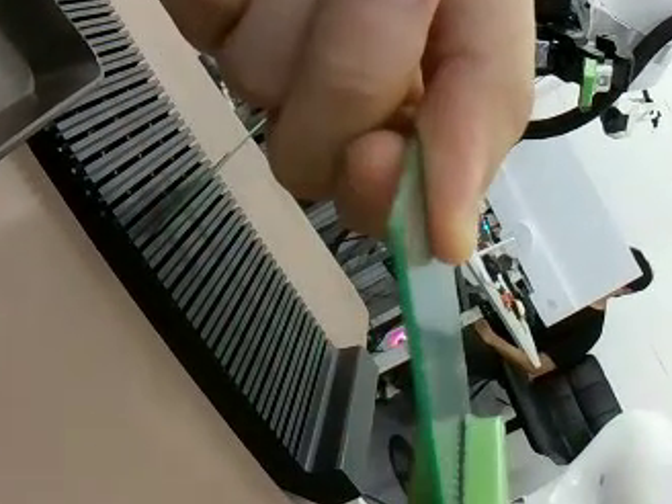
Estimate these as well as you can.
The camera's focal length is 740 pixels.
(1) Need depth of the surface at <636, 435> from the camera.
[A] 1.550 m [B] 5.441 m [C] 2.904 m [D] 0.827 m
Solution: [D]
(2) Which object, the surface at <597, 218> or the surface at <11, 361>, has more distance to the camera?
[A] the surface at <11, 361> [B] the surface at <597, 218>
Solution: [B]
(3) What is the distance between the camera and the surface at <31, 498>?
[A] 0.220 m [B] 0.393 m
Solution: [B]
(4) What's the depth of the surface at <378, 64> in this frame?
[A] 0.163 m [B] 0.089 m
Solution: [A]
(5) How far from the camera would you say the surface at <400, 44> is?
[A] 0.339 m [B] 0.163 m [C] 0.235 m [D] 0.488 m
Solution: [B]
